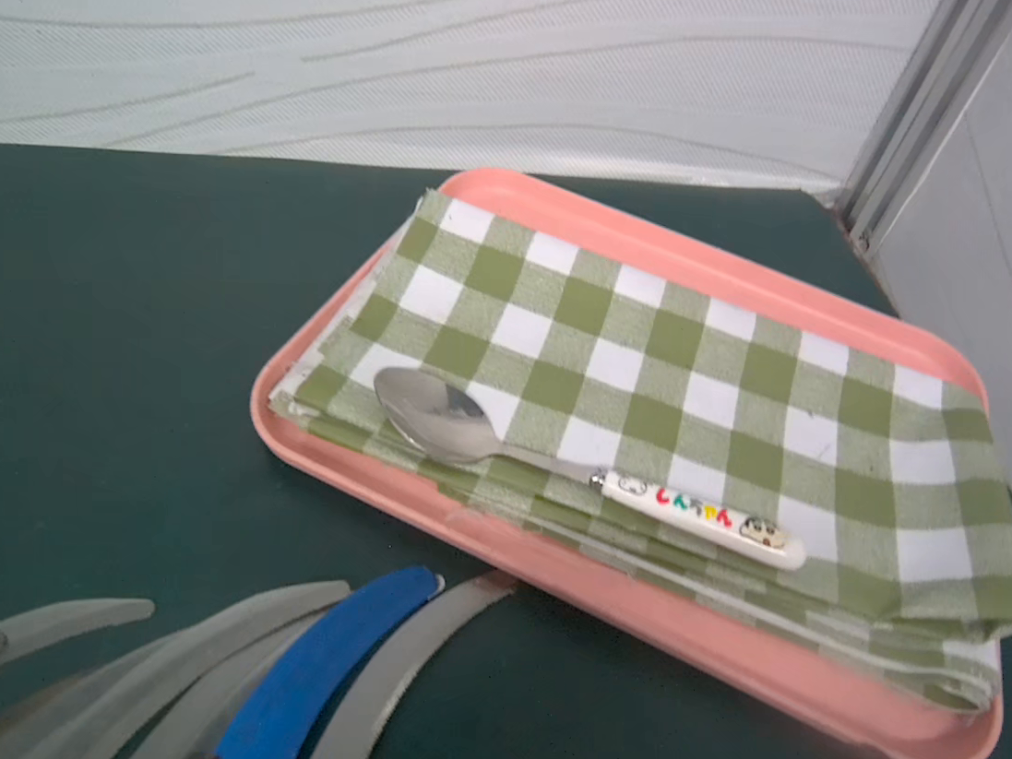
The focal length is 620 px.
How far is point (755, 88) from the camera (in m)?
0.42
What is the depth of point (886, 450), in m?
0.30
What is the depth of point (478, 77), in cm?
39.4
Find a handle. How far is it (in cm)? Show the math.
Location: (736, 531)
Edge pixels: (603, 477), (804, 557)
Apparent span = √((804 - 603)² + (557 - 477)²) = 216 px
True span ≈ 8.4 cm
Distance = focal length · true span / apparent span = 620 · 8.4 / 216 = 24.1 cm
